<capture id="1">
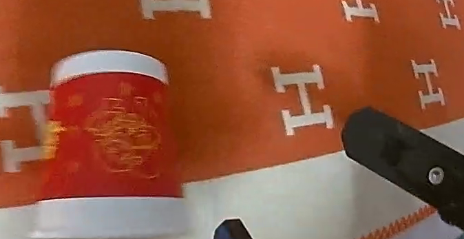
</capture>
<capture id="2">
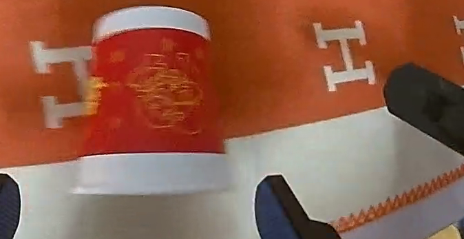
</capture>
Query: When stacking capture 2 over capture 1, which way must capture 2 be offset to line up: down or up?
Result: down
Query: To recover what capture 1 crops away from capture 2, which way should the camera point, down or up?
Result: down
